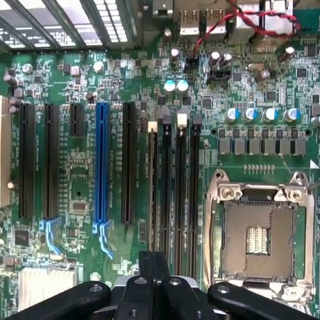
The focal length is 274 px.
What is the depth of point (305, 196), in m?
0.20
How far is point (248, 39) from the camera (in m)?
0.19
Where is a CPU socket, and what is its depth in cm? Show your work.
Location: (259, 240)
Edges: (203, 233), (314, 236)
Size in pixels = sqrt((314 - 203)^2 + (236 - 233)^2) = 111 px
True size ≈ 7.9 cm
Distance from the camera = focal length * true size / size in pixels = 274 * 7.9 / 111 = 19.5 cm
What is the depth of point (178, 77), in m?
0.21
